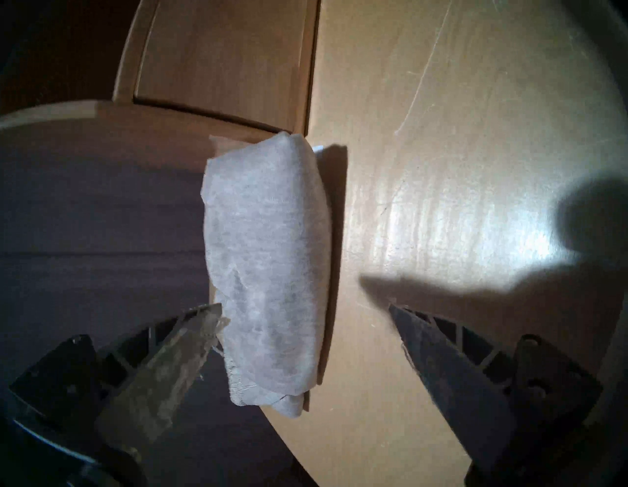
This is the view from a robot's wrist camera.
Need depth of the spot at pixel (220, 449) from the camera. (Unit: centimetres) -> about 112.0 cm
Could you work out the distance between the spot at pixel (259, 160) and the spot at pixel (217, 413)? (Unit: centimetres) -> about 138.2 cm
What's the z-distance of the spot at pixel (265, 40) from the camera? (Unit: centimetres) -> about 19.0 cm
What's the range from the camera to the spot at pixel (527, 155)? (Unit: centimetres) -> about 9.8 cm
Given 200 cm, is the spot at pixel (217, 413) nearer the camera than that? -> yes
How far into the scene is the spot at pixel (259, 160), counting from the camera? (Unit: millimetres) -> about 175 mm
